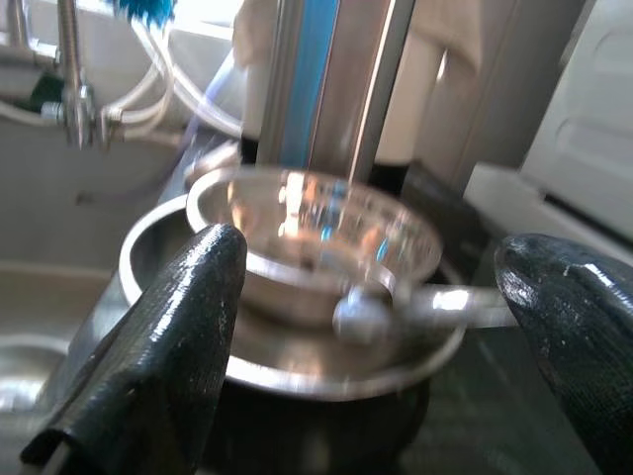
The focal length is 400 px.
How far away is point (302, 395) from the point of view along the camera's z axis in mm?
142

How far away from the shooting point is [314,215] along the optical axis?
0.894ft

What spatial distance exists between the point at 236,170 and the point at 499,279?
180 millimetres

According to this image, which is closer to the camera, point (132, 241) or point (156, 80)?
point (132, 241)

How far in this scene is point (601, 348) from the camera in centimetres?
6.7

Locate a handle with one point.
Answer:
(445, 302)

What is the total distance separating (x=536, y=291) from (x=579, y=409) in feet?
0.077

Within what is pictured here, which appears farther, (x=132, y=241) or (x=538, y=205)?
(x=538, y=205)

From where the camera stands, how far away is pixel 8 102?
18.50 inches

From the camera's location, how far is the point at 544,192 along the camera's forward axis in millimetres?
482

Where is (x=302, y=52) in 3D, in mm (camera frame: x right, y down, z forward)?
(-11, -144, 323)

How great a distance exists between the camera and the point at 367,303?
0.546 ft

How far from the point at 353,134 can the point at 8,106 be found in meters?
0.421

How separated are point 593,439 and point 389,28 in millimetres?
307

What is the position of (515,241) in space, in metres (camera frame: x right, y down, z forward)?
(0.049, 0.003, 0.096)

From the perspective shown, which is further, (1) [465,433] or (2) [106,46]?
(2) [106,46]

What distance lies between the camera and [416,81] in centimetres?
43.0

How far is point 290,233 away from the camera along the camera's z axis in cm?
26.2
